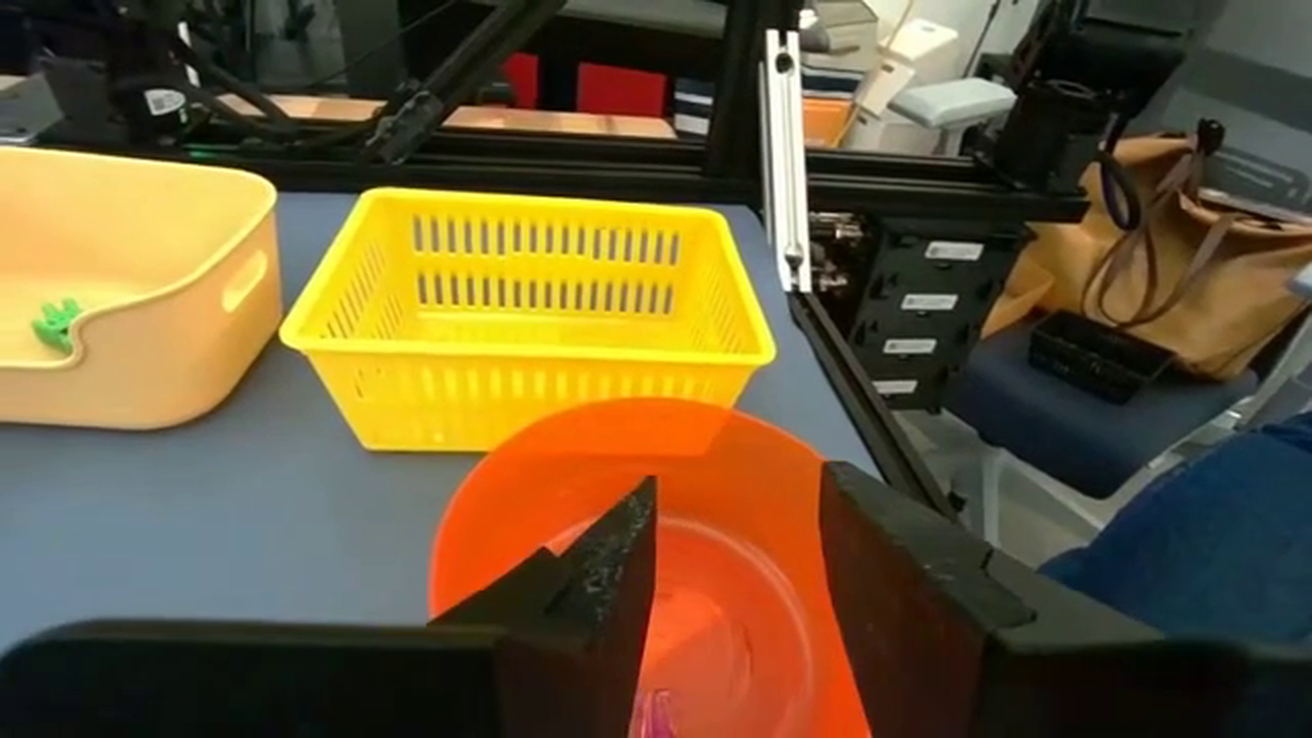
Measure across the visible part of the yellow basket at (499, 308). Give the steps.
True size ≈ 15.1 cm
Edge pixels: (288, 319), (763, 319)
Size in pixels = 763 − 288 = 475 px
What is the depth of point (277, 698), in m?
0.036
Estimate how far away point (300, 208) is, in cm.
36.7
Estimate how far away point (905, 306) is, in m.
0.504
